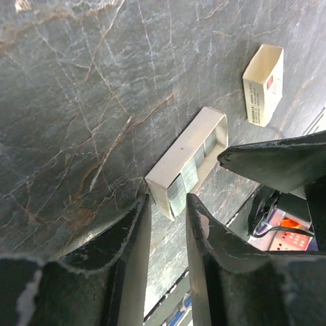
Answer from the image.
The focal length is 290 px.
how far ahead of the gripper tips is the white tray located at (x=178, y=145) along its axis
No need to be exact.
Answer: 2 centimetres
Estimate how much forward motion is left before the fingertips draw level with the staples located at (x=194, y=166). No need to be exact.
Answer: 2 centimetres
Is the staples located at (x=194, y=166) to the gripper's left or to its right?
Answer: right
